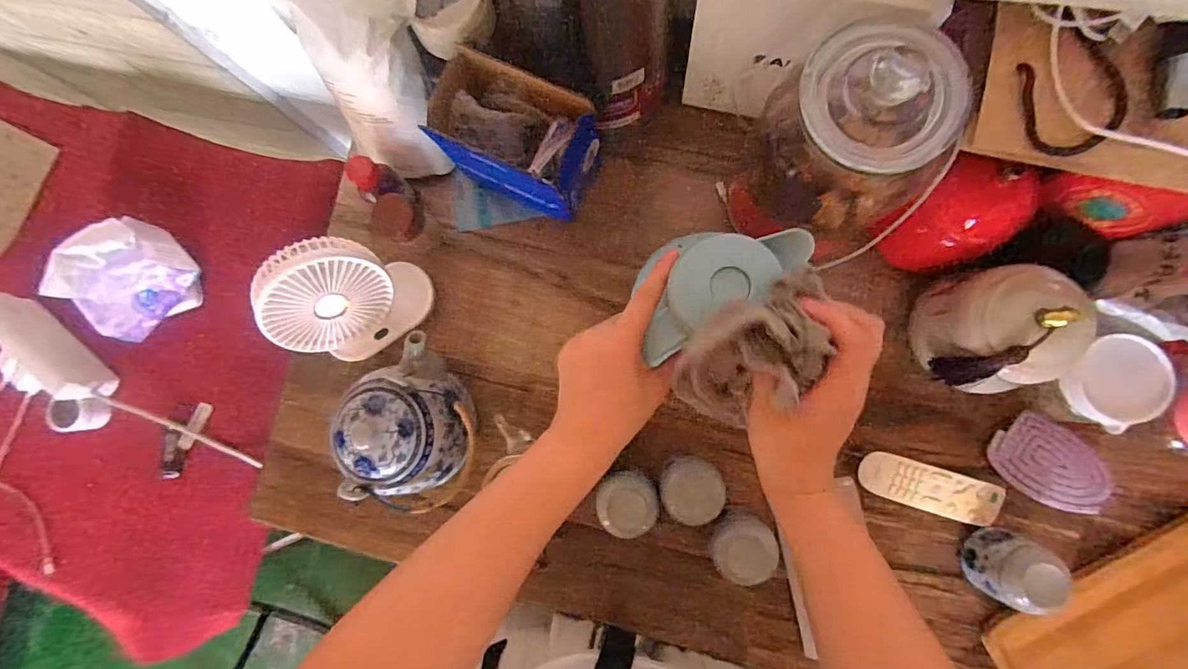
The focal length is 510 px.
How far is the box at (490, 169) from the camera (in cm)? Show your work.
Edge pixels: (433, 92), (596, 169)
True size parallel to the image plane ≈ 19.1 cm
Size in pixels = √((596 − 433)² + (169 − 92)²) = 180 px
Depth = focal length × true size ÷ size in pixels = 510 × 19.1 ÷ 180 = 54.1 cm
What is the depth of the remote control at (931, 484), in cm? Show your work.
Edge pixels: (857, 467), (1000, 510)
True size parallel to the image plane ≈ 15.7 cm
Size in pixels = √((1000 − 857)² + (510 − 467)²) = 149 px
Depth = focal length × true size ÷ size in pixels = 510 × 15.7 ÷ 149 = 53.7 cm
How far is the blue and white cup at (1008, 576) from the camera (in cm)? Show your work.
Edge pixels: (961, 544), (1068, 598)
True size parallel to the image plane ≈ 11.5 cm
Size in pixels = √((1068 − 961)² + (598 − 544)²) = 120 px
Depth = focal length × true size ÷ size in pixels = 510 × 11.5 ÷ 120 = 48.9 cm
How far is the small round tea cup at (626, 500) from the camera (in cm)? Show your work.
Edge pixels: (626, 470), (626, 539)
True size parallel to the image plane ≈ 6.8 cm
Size in pixels = 539 − 470 = 69 px
Depth = focal length × true size ÷ size in pixels = 510 × 6.8 ÷ 69 = 50.3 cm
